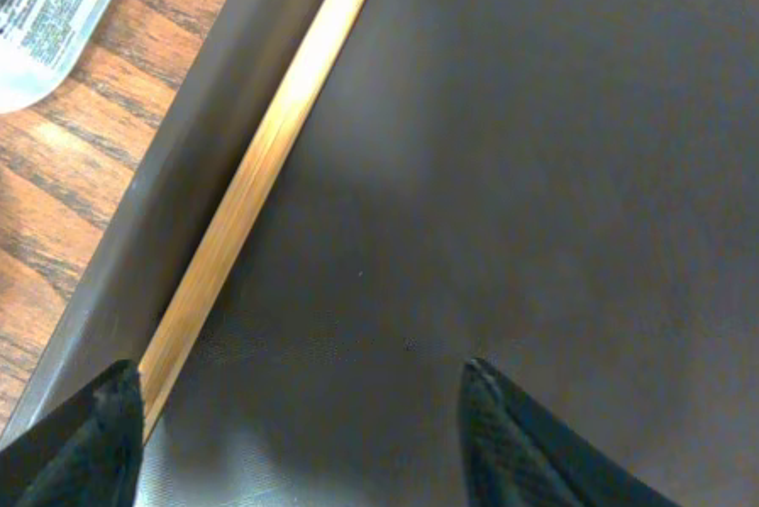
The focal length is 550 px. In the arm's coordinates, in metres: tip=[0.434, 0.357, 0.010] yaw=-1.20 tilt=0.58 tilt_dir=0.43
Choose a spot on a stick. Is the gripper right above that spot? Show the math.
Stick: pixel (332, 22)
Spot straight below the gripper: (306, 386)
Error right in the image ≈ 0.005 m
Error up in the image ≈ 0.077 m
Image right, in the arm's axes = (cos(yaw), sin(yaw)) = (cos(-1.20), sin(-1.20)) = (0.362, -0.932)
Image up, in the arm's axes = (-sin(yaw), cos(yaw)) = (0.932, 0.362)
Move = error right * image right + error up * image up = 0.005 * (0.362, -0.932) + 0.077 * (0.932, 0.362) = (0.074, 0.023) m
Target = tip + move = (0.434, 0.357) + (0.074, 0.023) = (0.508, 0.380) m
Length of the move = sqrt(0.074^2 + 0.023^2) = 0.077 m
Lined up (within 0.02 m)? 0.077 >= 0.02, so no
